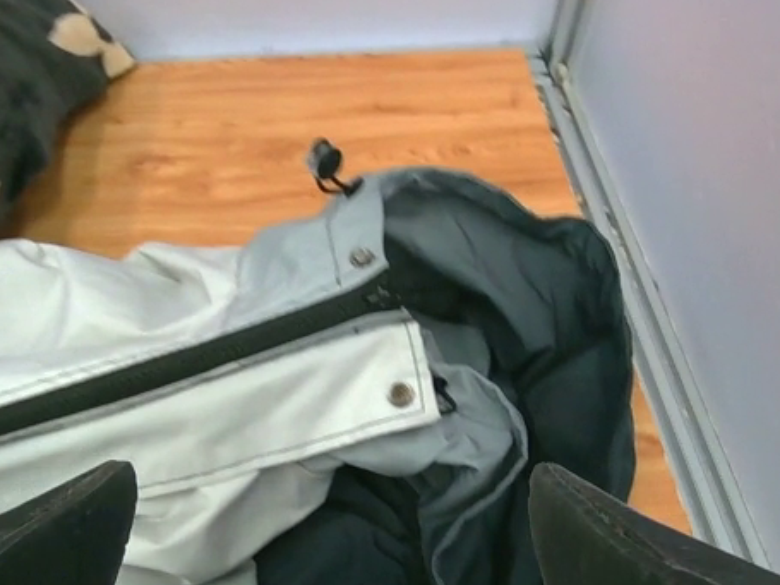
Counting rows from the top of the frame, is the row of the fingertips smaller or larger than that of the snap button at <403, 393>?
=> larger
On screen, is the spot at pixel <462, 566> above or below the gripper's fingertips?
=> below
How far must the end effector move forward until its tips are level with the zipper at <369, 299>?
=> 14.2 cm
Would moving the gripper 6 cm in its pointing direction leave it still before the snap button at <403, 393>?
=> yes
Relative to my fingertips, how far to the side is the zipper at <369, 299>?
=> right by 1.1 cm
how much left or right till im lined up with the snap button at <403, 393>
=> right by 2.7 cm
